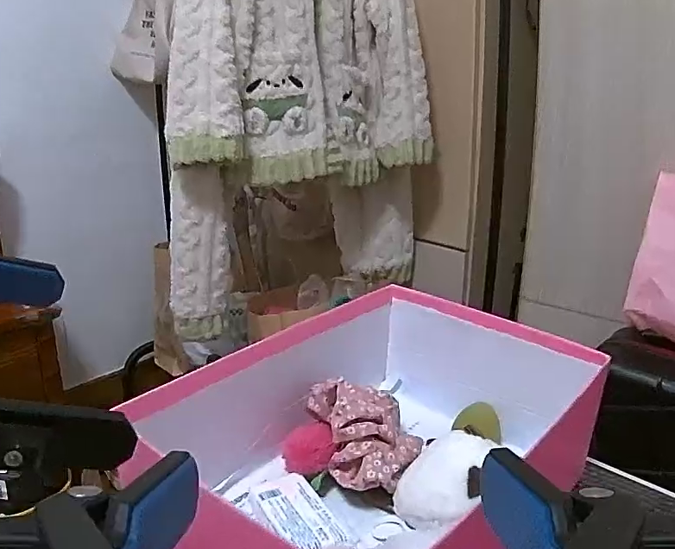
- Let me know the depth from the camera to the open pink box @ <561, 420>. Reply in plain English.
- As far as I can tell, the open pink box @ <561, 420> is 36.5 cm from the camera.
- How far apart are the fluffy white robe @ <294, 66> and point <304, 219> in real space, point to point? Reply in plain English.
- Point <304, 219> lies at a distance from the fluffy white robe @ <294, 66> of about 55.3 cm.
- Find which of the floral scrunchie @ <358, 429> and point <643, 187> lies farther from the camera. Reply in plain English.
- Of the floral scrunchie @ <358, 429> and point <643, 187>, the one sitting further away is point <643, 187>.
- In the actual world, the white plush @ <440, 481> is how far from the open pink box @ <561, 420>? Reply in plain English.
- As the crow flies, the white plush @ <440, 481> to the open pink box @ <561, 420> is 8.3 cm.
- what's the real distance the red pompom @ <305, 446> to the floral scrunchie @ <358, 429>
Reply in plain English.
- The direct distance between the red pompom @ <305, 446> and the floral scrunchie @ <358, 429> works out to 4.5 cm.
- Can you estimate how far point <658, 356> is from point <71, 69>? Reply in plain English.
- The distance from point <71, 69> to point <658, 356> is 141.5 cm.
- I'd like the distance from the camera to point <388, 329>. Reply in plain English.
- The distance from the camera to point <388, 329> is 56.5 cm.
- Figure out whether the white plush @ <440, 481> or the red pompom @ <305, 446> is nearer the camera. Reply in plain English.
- In the depth comparison of the red pompom @ <305, 446> and the white plush @ <440, 481>, the closer one is the white plush.
